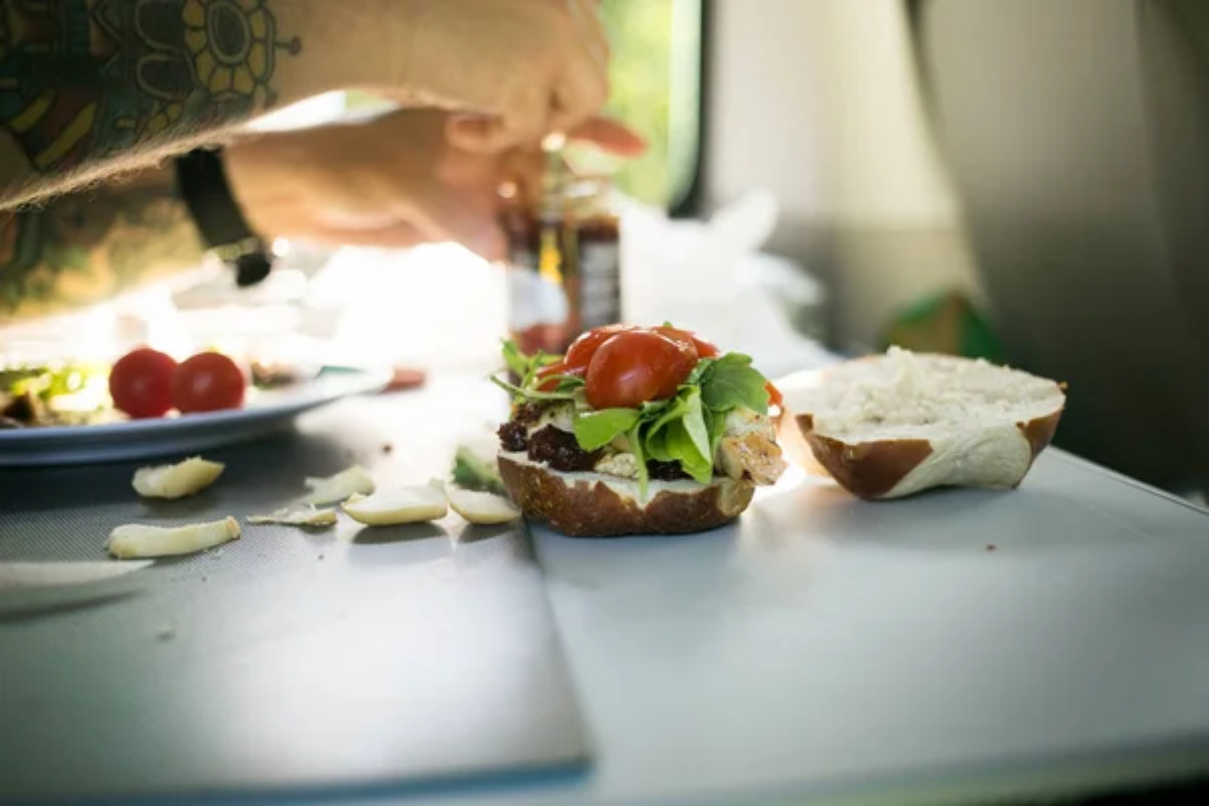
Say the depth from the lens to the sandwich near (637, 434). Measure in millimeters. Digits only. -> 574
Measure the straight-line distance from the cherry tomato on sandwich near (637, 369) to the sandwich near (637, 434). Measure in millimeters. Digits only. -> 21
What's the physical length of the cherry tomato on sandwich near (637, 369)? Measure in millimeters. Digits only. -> 38
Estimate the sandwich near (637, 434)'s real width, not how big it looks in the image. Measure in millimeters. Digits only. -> 92
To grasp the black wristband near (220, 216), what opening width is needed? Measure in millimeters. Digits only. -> 23
